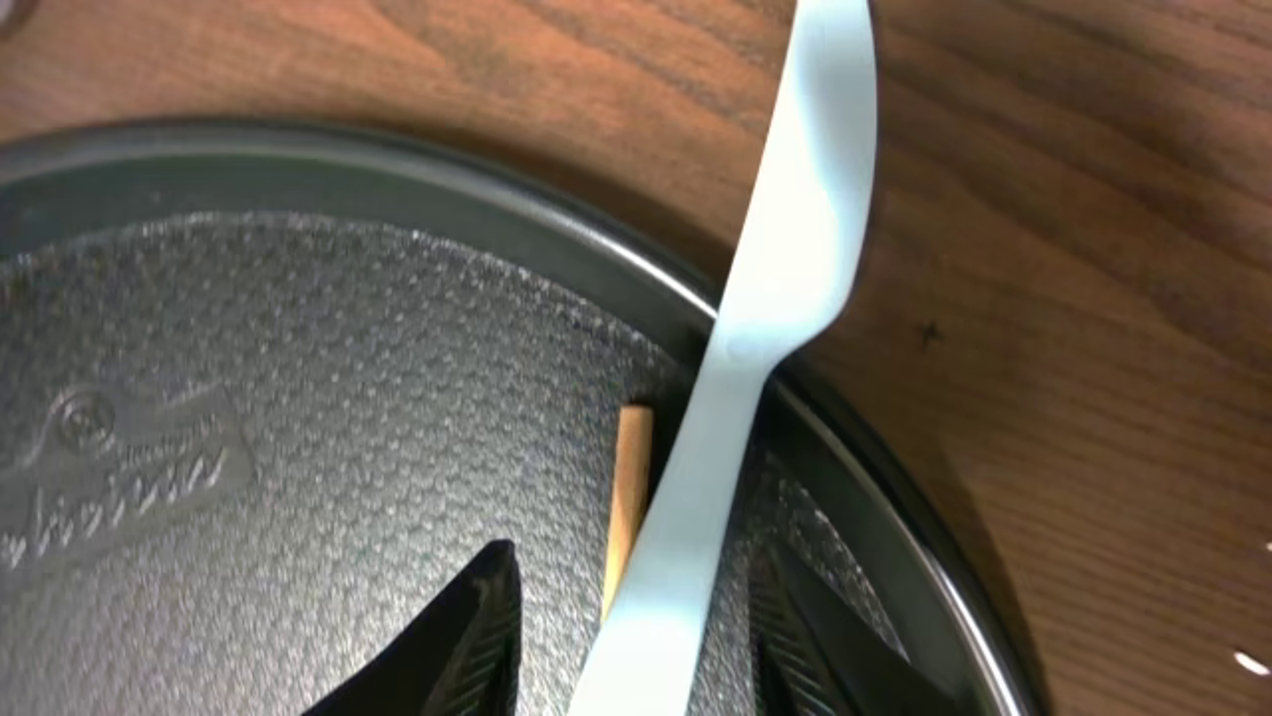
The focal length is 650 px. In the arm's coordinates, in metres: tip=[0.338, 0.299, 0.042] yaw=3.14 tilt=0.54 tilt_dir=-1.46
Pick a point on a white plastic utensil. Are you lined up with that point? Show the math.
White plastic utensil: pixel (792, 271)
Going straight down, the gripper lands at: (639, 557)
Gap right in the image: about 0.029 m
Gap up in the image: about 0.054 m
Image right, in the arm's axes = (cos(yaw), sin(yaw)) = (cos(3.14), sin(3.14)) = (-1.000, 0.002)
Image up, in the arm's axes = (-sin(yaw), cos(yaw)) = (-0.002, -1.000)
Move = gap right * image right + gap up * image up = 0.029 * (-1.000, 0.002) + 0.054 * (-0.002, -1.000) = (-0.029, -0.054) m
Target = tip + move = (0.338, 0.299) + (-0.029, -0.054) = (0.309, 0.245) m
Length of the move = sqrt((-0.029)^2 + (-0.054)^2) = 0.061 m
Lined up (within 0.02 m)? 0.061 >= 0.02, so no
